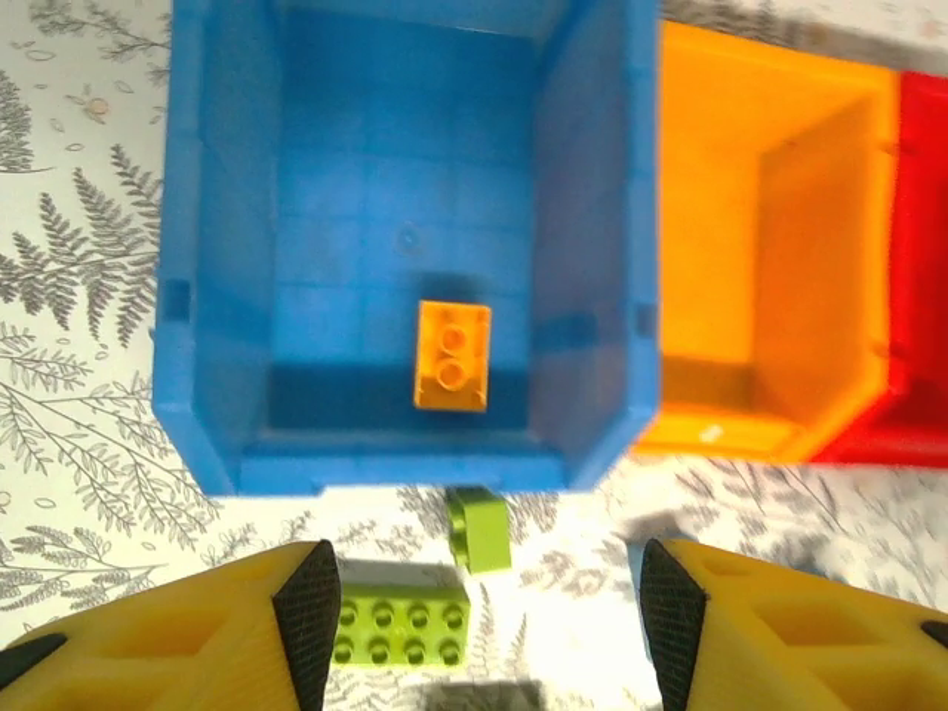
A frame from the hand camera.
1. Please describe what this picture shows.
A yellow and black gripper is open above a surface with a botanical print, where green toy bricks lie near a row of blue, orange and red bins, the blue one containing an orange brick.
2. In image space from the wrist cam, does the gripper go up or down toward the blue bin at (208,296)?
For the fingers to point right at the blue bin at (208,296), the wrist-cam view says move up.
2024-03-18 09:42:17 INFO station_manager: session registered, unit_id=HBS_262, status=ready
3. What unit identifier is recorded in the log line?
The recorded unit identifier is HBS_262.
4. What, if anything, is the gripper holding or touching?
Nothing; the gripper appears empty.
